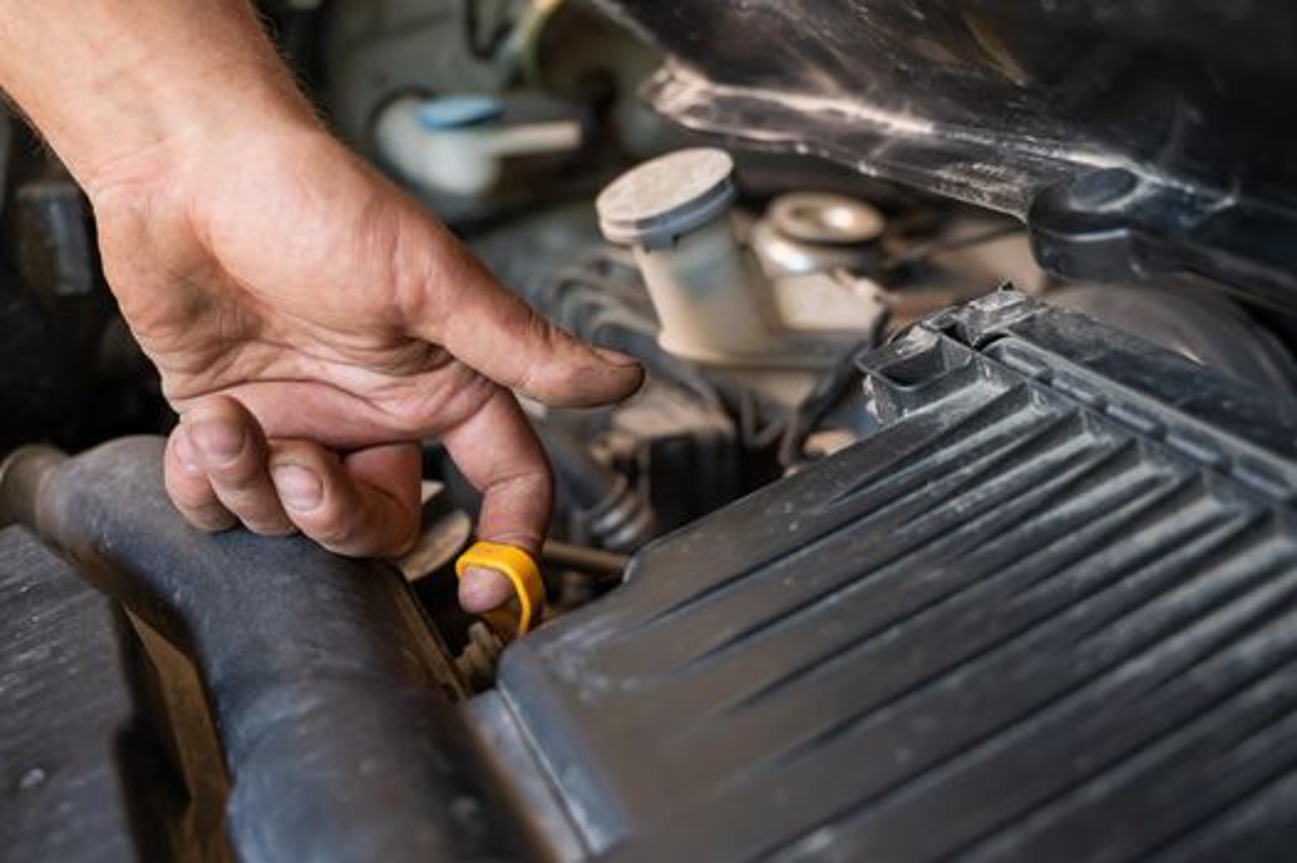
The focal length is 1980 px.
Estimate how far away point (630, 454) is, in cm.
78.1
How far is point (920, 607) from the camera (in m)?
0.478
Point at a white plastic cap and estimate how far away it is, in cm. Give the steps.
Pixel: (666, 198)
Edges: (600, 225), (733, 168)
Size in pixels = sqrt((733 - 600)**2 + (225 - 168)**2) = 145 px
Real size ~ 5.3 cm
Depth = focal length * real size / size in pixels = 1980 * 5.3 / 145 = 72.4 cm
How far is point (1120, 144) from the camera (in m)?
0.526
